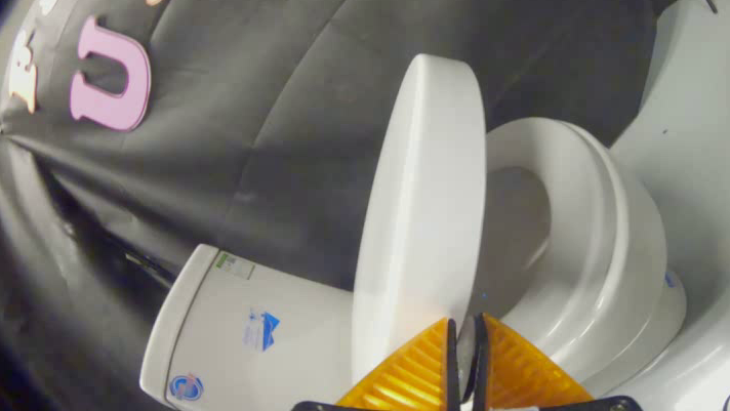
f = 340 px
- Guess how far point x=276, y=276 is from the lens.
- I'd estimate 22.2 inches.
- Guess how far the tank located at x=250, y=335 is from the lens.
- I'd estimate 17.2 inches.
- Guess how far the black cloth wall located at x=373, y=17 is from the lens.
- I'd estimate 20.9 inches.
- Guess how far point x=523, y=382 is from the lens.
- I'd estimate 3.3 inches.
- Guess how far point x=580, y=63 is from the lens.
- I'd estimate 20.9 inches.
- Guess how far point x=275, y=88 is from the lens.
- I'd estimate 25.0 inches.
